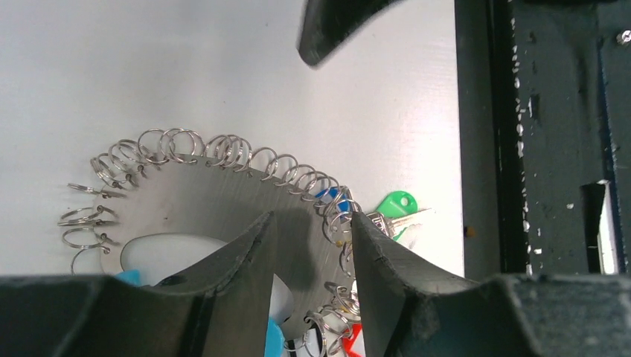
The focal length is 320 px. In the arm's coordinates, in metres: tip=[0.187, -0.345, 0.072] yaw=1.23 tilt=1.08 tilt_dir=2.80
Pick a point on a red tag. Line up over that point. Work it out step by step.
Red tag: pixel (351, 343)
Going straight down, the gripper lands at: (314, 225)
Error right in the image: about 0.023 m
Error up in the image: about -0.074 m
Image right, in the arm's axes = (cos(yaw), sin(yaw)) = (cos(1.23), sin(1.23)) = (0.334, 0.942)
Image up, in the arm's axes = (-sin(yaw), cos(yaw)) = (-0.942, 0.334)
Move = error right * image right + error up * image up = 0.023 * (0.334, 0.942) + (-0.074) * (-0.942, 0.334) = (0.077, -0.003) m
Target = tip + move = (0.187, -0.345) + (0.077, -0.003) = (0.264, -0.348) m
Length of the move = sqrt(0.077^2 + (-0.003)^2) = 0.077 m
Lined up to begin with (within 0.02 m)? 0.077 >= 0.02, so no
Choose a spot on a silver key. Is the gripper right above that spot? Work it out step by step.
Silver key: pixel (397, 223)
Going straight down, the gripper lands at: (314, 225)
Error right in the image: about 0.055 m
Error up in the image: about 0.000 m
Image right, in the arm's axes = (cos(yaw), sin(yaw)) = (cos(1.23), sin(1.23)) = (0.334, 0.942)
Image up, in the arm's axes = (-sin(yaw), cos(yaw)) = (-0.942, 0.334)
Move = error right * image right + error up * image up = 0.055 * (0.334, 0.942) + 0.000 * (-0.942, 0.334) = (0.018, 0.052) m
Target = tip + move = (0.187, -0.345) + (0.018, 0.052) = (0.205, -0.293) m
Length of the move = sqrt(0.018^2 + 0.052^2) = 0.055 m
Lined up (within 0.02 m)? 0.055 >= 0.02, so no
